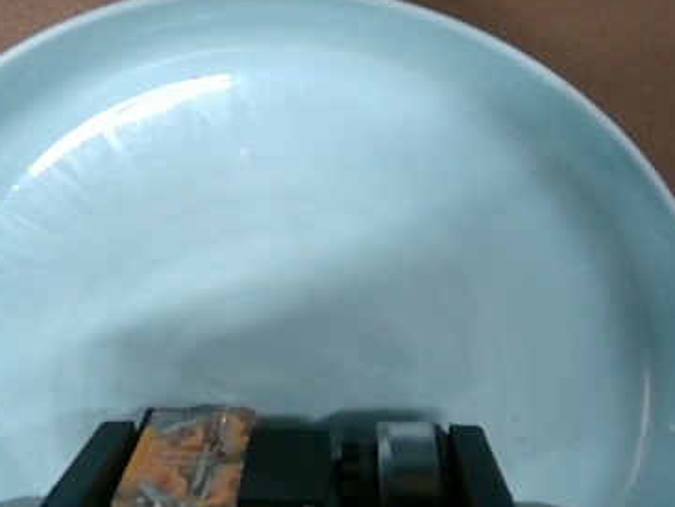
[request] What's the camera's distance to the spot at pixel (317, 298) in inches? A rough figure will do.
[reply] about 6in
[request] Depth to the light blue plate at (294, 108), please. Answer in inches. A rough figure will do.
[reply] about 5in
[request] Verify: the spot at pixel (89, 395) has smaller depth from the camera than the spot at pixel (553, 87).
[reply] no
